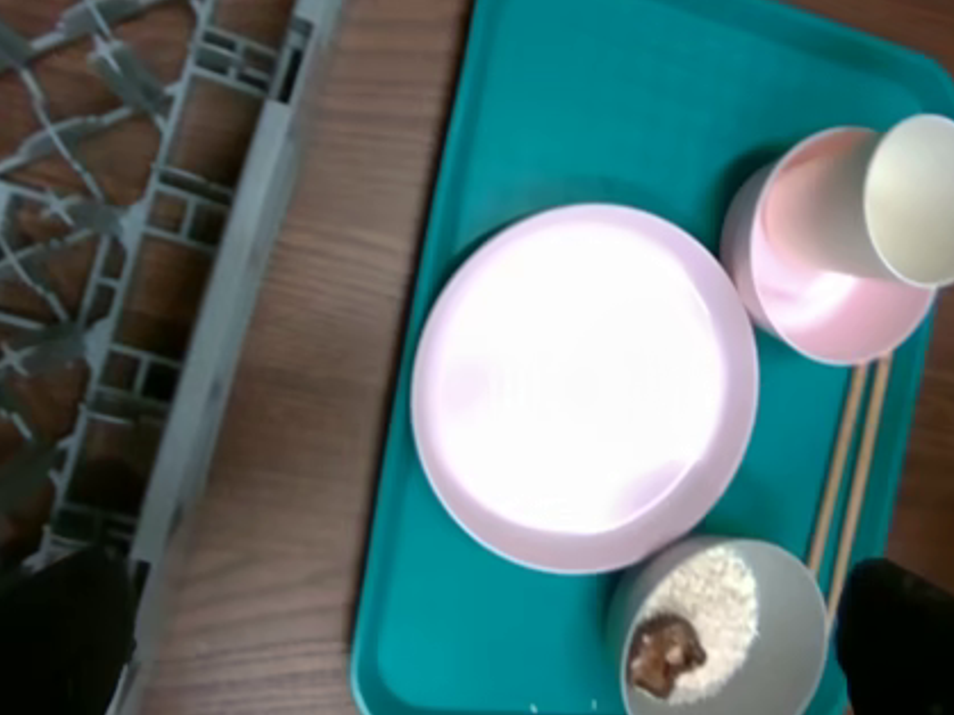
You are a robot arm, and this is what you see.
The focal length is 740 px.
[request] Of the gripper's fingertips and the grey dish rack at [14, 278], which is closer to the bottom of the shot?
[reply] the gripper's fingertips
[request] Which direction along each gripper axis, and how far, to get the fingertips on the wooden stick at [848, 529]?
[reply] 0.215 m right, then 0.232 m down, then 0.272 m forward
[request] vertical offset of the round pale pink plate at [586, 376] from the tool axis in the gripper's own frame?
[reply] 0.121 m down
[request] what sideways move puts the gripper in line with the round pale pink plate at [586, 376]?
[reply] 0.051 m right
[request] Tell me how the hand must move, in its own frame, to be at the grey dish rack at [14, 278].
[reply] 0.196 m left, then 0.044 m down, then 0.210 m forward
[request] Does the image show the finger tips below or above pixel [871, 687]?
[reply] above
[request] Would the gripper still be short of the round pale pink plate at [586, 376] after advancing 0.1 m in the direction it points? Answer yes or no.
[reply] yes
